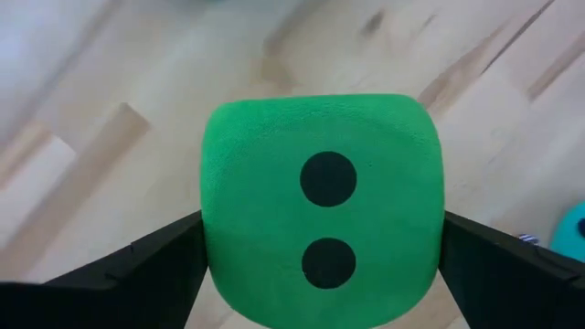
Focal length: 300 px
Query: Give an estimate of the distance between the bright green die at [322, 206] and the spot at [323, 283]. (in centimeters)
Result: 2.6
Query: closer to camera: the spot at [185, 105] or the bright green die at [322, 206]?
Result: bright green die at [322, 206]
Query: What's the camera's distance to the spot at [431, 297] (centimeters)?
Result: 24.2
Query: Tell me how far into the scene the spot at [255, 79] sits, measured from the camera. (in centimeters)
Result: 21.5
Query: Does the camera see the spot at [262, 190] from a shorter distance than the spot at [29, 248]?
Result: yes
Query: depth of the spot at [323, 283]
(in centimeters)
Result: 9.4
